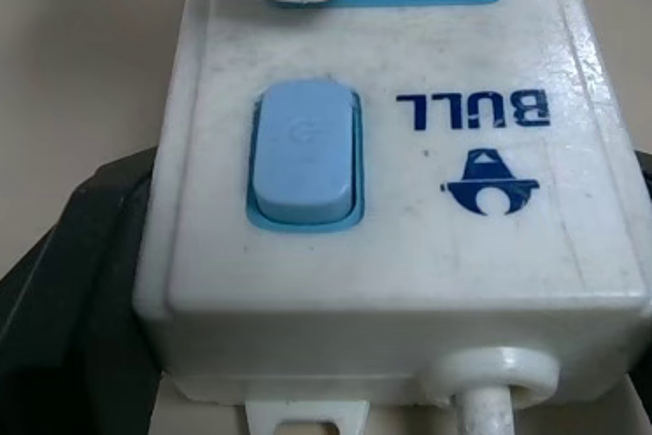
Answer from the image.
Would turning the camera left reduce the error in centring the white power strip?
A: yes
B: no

B: no

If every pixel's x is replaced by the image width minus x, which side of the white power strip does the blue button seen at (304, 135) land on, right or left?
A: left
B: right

B: right

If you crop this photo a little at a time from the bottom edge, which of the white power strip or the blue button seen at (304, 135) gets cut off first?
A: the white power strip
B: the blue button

A: the white power strip

